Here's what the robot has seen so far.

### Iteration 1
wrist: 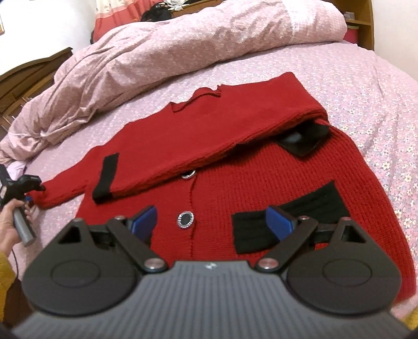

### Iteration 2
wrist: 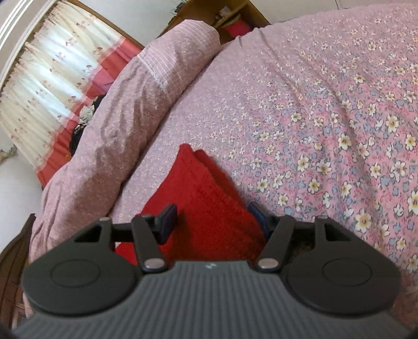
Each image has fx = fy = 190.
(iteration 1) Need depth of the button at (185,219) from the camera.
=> 20.9 centimeters
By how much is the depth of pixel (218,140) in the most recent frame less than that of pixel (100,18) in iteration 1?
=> 144.1 centimeters
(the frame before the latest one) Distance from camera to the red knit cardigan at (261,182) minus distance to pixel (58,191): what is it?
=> -14.2 centimeters
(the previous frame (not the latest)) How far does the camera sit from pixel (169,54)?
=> 52.6 centimeters
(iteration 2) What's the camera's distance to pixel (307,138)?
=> 13.8 centimeters
